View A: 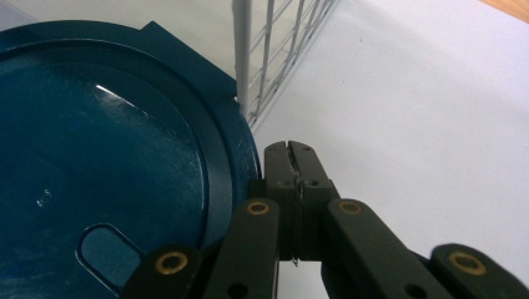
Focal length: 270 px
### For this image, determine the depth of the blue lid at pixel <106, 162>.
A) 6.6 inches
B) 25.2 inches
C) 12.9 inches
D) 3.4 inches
D

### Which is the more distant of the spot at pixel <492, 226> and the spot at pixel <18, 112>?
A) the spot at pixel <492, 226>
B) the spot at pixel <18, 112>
A

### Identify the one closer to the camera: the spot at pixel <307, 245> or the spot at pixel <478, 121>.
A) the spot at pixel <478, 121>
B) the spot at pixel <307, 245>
B

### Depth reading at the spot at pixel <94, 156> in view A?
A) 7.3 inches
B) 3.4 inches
B

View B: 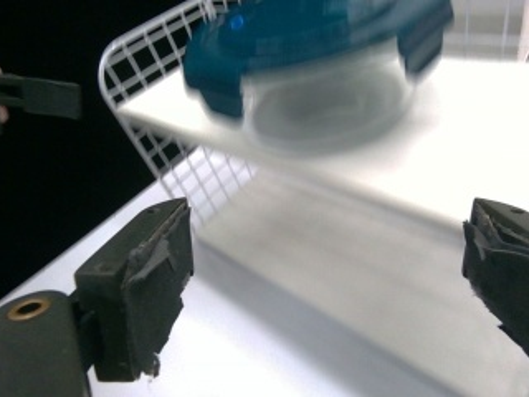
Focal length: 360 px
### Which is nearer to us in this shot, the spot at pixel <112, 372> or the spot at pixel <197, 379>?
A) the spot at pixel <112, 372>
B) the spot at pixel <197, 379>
A

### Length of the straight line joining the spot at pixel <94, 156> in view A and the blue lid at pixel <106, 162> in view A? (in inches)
0.2 inches

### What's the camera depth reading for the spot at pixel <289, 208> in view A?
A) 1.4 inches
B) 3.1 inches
B

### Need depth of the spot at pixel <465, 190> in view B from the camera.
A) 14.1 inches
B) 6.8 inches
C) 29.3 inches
B

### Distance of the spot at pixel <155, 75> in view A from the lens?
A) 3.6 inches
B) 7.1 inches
A

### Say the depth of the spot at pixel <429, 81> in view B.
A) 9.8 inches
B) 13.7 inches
A

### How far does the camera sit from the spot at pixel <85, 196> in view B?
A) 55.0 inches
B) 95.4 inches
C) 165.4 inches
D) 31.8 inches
D

